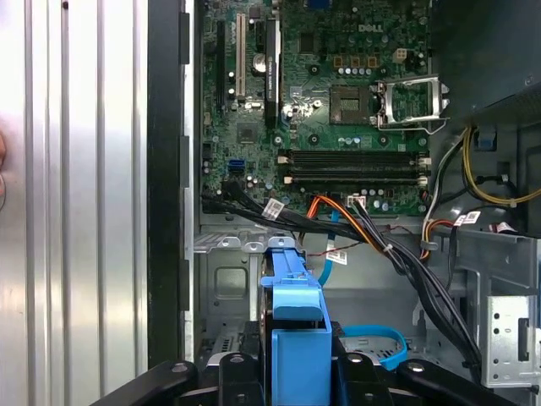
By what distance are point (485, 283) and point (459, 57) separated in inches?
8.32

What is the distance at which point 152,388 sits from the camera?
97 millimetres

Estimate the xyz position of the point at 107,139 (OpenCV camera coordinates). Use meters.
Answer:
(-0.181, -0.076, 0.373)

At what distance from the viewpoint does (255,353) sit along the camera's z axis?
123 millimetres

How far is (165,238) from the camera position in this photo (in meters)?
0.200

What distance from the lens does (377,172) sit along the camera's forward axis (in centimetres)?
35.3

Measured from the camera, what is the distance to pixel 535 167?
35.3cm

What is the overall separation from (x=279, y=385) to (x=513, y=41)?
0.959 ft

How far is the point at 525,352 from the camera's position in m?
0.219

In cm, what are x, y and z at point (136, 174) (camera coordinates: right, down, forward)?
(-14.8, -3.7, 37.3)

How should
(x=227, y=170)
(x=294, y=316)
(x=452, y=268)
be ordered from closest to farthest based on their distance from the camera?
(x=294, y=316) < (x=452, y=268) < (x=227, y=170)

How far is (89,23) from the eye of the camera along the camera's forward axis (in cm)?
37.3

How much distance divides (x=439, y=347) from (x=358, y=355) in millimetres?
282

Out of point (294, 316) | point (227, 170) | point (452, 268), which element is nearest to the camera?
point (294, 316)

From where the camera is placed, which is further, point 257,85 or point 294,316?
point 257,85

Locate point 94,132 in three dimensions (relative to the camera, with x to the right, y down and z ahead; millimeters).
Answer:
(-196, -85, 373)

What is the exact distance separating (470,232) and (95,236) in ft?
1.235

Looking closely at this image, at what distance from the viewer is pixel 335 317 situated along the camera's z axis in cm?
38.1

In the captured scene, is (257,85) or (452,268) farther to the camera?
(257,85)

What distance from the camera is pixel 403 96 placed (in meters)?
0.361

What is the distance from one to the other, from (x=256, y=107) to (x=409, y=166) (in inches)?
6.84

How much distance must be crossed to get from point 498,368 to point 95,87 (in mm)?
449

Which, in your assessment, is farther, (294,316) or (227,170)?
(227,170)
